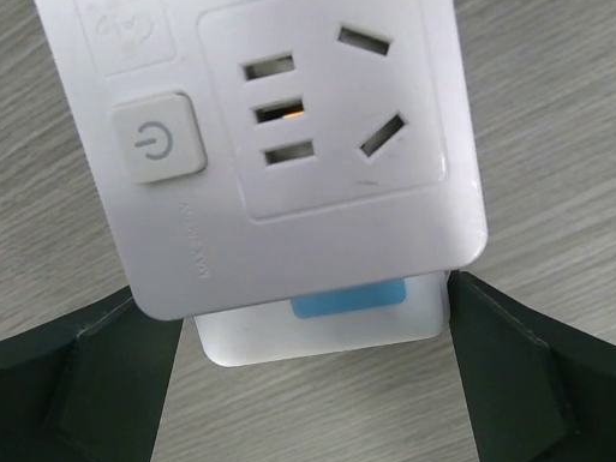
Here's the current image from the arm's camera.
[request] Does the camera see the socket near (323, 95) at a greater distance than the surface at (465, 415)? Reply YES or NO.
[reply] NO
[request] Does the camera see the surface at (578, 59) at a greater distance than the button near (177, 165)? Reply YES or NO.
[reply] YES
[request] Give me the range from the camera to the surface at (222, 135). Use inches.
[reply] 3.1 in
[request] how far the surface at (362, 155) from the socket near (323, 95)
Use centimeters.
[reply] 1.2 cm
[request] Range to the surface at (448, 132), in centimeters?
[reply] 7.6 cm
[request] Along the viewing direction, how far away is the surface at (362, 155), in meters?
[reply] 0.078 m
